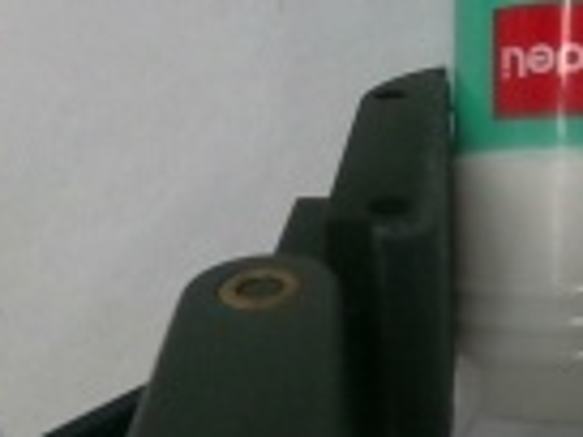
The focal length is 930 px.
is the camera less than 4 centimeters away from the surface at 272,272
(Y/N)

N

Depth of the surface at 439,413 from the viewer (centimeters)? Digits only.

7.9

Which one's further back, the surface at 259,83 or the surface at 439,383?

surface at 259,83

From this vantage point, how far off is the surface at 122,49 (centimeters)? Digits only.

13.8

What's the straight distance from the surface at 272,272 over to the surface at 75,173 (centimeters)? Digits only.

6.8

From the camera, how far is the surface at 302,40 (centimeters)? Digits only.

13.1

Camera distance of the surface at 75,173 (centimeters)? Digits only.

13.9

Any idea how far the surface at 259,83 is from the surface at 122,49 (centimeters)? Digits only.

2.0

